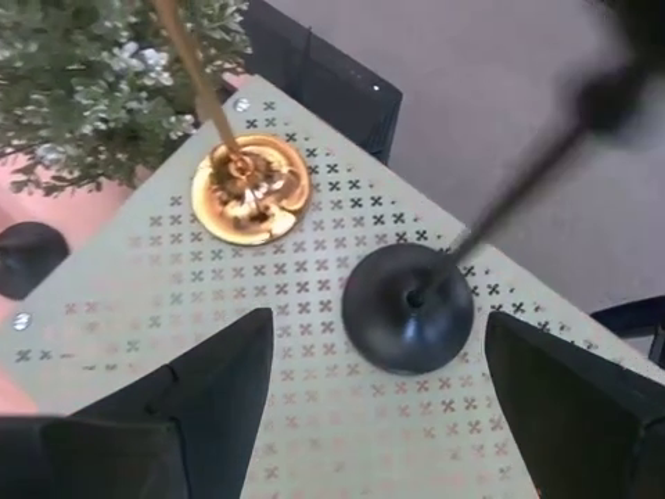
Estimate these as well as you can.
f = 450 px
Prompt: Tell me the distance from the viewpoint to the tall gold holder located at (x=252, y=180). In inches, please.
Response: About 9.3 in

